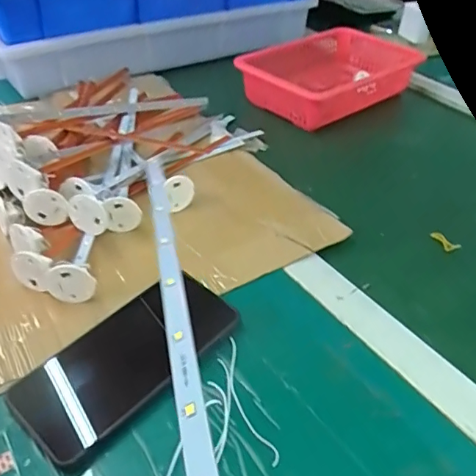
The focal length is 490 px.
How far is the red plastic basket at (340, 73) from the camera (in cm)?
73.8
